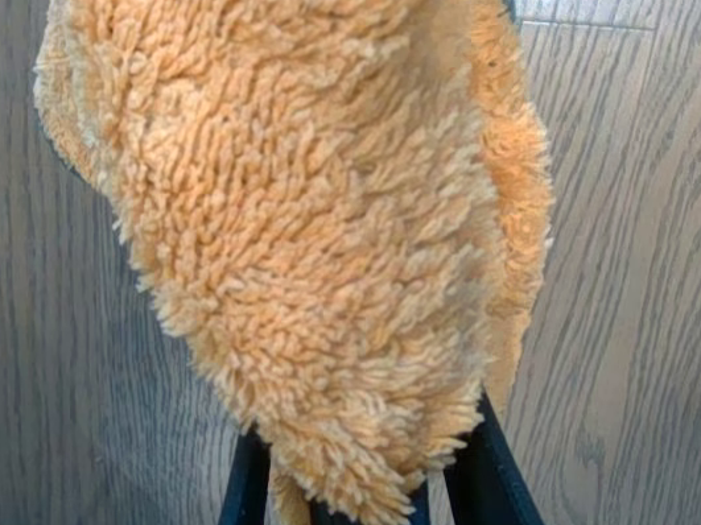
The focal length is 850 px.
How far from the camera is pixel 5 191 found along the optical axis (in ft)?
1.324

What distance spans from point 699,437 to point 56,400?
14.21 inches

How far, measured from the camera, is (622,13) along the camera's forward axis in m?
0.403

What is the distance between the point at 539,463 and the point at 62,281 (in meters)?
0.284

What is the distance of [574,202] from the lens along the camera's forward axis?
0.433m

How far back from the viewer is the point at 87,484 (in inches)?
18.20

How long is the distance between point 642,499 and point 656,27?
0.268 metres

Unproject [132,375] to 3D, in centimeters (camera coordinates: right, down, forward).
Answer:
(-11.7, 6.0, 44.1)

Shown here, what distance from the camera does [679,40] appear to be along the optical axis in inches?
16.15

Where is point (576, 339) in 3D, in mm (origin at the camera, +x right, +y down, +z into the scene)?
(118, 42, 461)

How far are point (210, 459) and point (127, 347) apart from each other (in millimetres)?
82

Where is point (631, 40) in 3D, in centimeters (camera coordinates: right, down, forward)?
(12.7, -10.1, 40.8)

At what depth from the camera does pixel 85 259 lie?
1.372 ft

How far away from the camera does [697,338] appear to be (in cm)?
46.7

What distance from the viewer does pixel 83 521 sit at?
1.543ft

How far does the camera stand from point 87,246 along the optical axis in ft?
1.364
